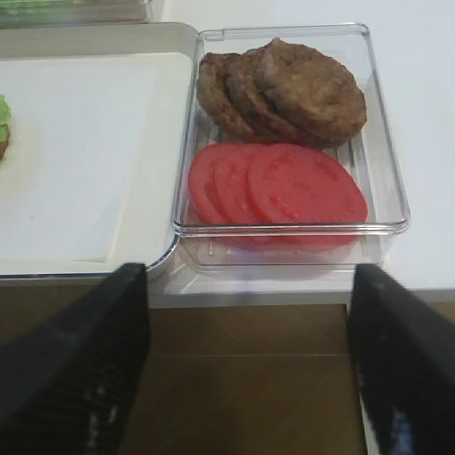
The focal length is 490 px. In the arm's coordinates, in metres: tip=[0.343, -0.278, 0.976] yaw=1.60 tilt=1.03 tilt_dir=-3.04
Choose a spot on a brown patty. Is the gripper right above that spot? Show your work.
Brown patty: pixel (311, 88)
Going straight down, the gripper lands at: (286, 437)
Offset right in the image ≈ 0.029 m
Offset up in the image ≈ 0.215 m
Image right, in the arm's axes = (cos(yaw), sin(yaw)) = (cos(1.60), sin(1.60)) = (-0.029, 1.000)
Image up, in the arm's axes = (-sin(yaw), cos(yaw)) = (-1.000, -0.029)
Move = offset right × image right + offset up × image up = 0.029 × (-0.029, 1.000) + 0.215 × (-1.000, -0.029) = (-0.216, 0.023) m
Goal = tip + move = (0.343, -0.278) + (-0.216, 0.023) = (0.127, -0.255) m
Length of the move = √((-0.216)² + 0.023²) = 0.217 m
Lined up (within 0.02 m)? 0.217 ≥ 0.02, so no
